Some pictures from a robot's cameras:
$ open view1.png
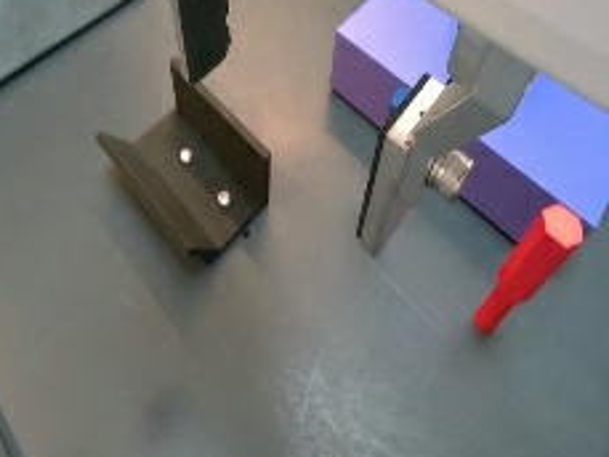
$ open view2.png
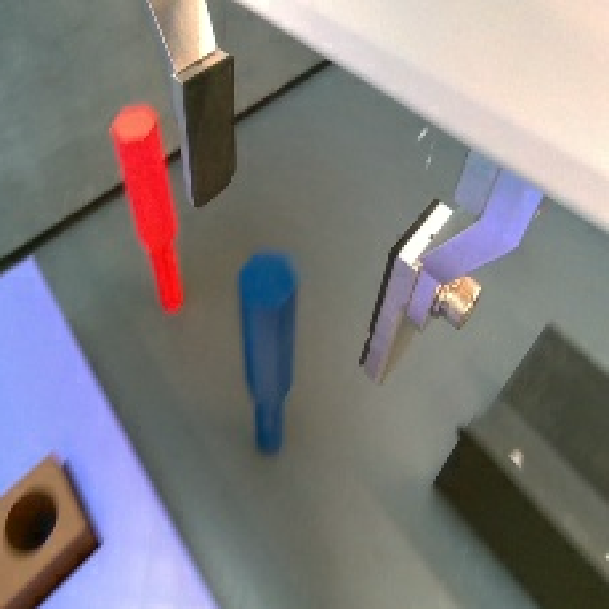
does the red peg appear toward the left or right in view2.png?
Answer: Left.
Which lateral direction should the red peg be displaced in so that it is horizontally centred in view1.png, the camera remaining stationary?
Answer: Left.
